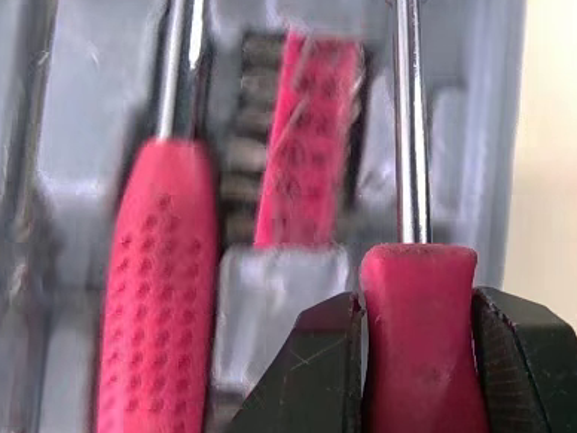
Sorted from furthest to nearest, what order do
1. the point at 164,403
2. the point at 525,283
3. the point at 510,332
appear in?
the point at 525,283 > the point at 164,403 > the point at 510,332

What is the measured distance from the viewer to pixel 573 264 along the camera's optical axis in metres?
0.146

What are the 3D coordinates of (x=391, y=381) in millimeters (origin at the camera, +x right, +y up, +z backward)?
(14, -23, -79)

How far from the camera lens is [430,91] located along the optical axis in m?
0.135

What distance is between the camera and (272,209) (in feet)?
0.416

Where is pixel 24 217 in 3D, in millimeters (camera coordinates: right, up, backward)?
(-55, -1, -131)

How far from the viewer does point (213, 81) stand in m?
0.137

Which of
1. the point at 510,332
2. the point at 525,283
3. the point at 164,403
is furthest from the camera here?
the point at 525,283

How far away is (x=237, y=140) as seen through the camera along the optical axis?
0.437 feet

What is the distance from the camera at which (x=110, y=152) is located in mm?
131

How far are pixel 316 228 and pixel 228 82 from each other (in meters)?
0.039

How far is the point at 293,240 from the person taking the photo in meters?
0.126

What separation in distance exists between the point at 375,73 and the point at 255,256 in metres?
0.049

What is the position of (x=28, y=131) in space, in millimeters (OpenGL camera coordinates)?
(-54, 18, -133)

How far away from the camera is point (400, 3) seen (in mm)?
117

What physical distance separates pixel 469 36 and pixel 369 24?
2.4 centimetres

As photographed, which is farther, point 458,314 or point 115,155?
point 115,155

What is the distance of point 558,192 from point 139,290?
106mm

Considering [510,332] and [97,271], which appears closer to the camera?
[510,332]

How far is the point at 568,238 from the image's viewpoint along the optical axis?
0.482 feet

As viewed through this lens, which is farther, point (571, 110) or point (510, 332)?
point (571, 110)

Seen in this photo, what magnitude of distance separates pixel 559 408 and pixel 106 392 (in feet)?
0.301
